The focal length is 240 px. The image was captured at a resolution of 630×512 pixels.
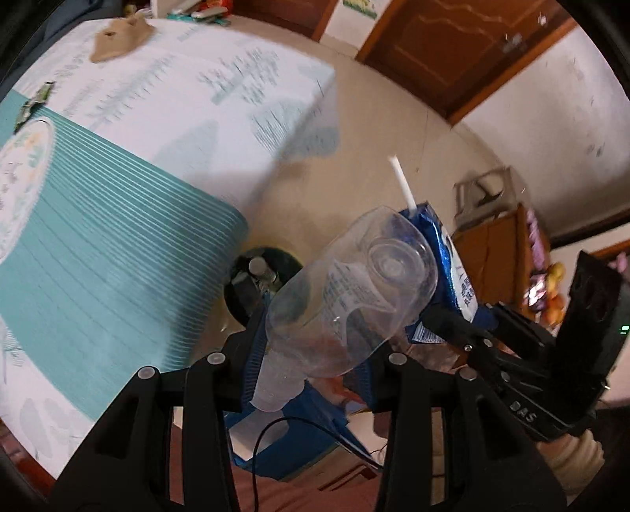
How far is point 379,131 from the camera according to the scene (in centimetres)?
138.9

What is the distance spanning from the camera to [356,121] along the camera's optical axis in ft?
4.449

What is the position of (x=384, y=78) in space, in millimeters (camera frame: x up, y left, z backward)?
(1469, -647, -1636)

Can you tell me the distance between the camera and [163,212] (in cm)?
18.3

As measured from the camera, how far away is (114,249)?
6.32 inches

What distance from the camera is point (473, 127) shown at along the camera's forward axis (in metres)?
1.672

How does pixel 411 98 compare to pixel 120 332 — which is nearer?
pixel 120 332

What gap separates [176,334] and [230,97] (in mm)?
255

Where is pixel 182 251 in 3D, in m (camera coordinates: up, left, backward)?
(-0.002, 0.105, -0.181)

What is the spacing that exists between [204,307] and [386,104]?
1884mm

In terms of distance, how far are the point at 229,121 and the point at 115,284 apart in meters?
0.196

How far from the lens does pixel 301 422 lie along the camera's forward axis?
0.460 meters

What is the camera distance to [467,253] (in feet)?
3.760

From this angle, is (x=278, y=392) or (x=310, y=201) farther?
(x=310, y=201)

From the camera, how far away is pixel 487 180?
1486 mm

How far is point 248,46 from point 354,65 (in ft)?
6.095

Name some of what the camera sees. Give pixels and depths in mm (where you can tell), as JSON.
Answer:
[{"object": "green wrapper", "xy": [33, 102]}, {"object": "table", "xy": [157, 117], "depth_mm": 198}, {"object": "dark trash bin", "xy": [259, 284]}, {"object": "round floral mat", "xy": [19, 177]}, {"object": "clear empty plastic bottle", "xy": [350, 291]}]

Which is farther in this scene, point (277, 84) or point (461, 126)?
point (461, 126)
